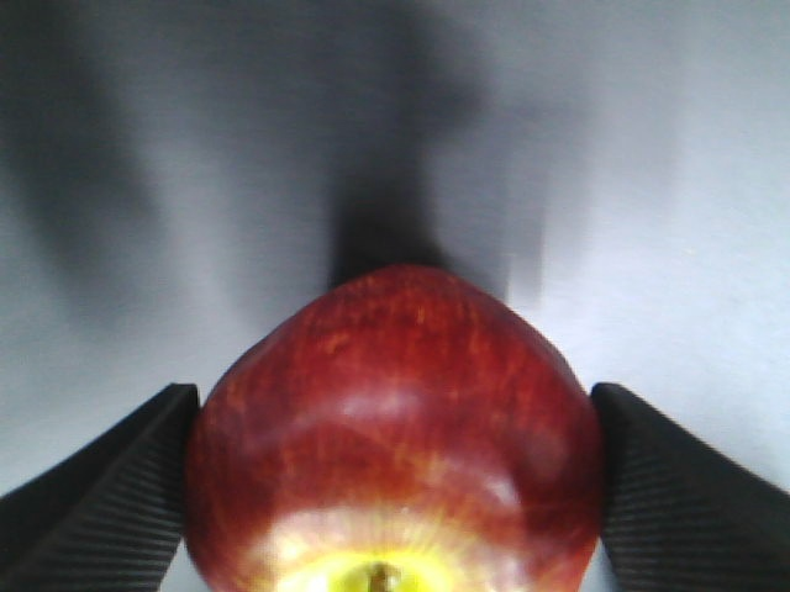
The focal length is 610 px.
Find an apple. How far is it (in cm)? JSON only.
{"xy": [401, 443], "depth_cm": 9.1}
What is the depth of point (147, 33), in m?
0.150
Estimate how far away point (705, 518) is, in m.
0.081
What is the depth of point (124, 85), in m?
0.155
